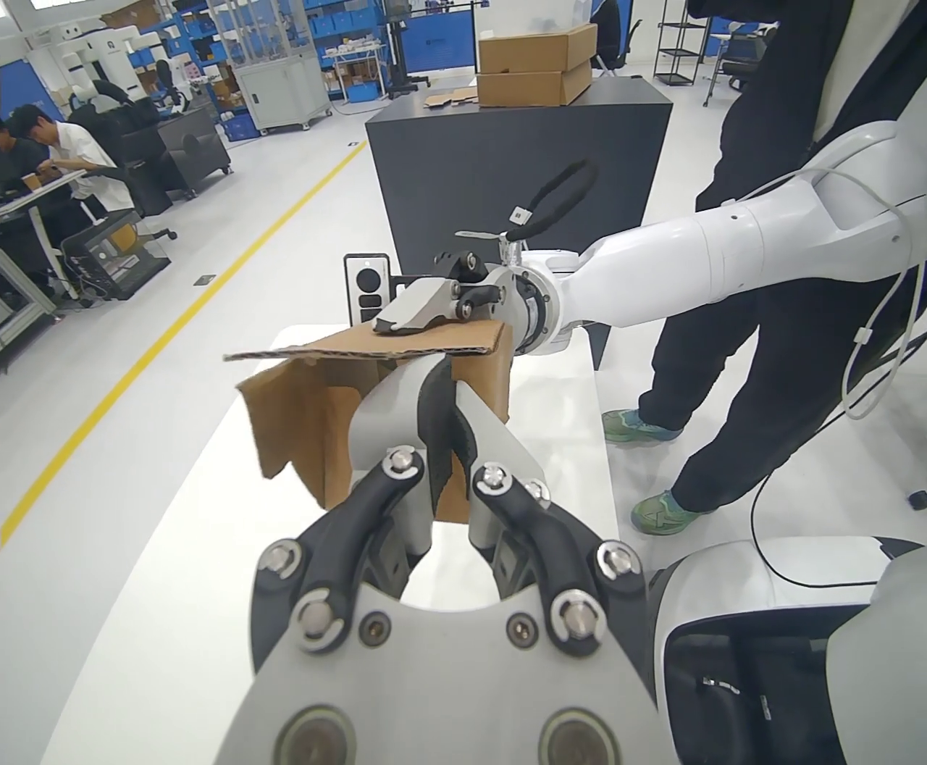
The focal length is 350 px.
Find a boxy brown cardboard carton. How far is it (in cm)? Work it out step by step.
Position in the image: (561, 51)
Endpoints: (536, 35), (541, 71)
Span in the image = √((541 − 536)² + (71 − 35)²) = 36 px
True span ≈ 7.0 cm
Distance from the camera = focal length × true span / span in the image = 350 × 7.0 / 36 = 68.1 cm
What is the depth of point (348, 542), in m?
0.071
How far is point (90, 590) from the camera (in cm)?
101.7
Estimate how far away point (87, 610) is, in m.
0.977
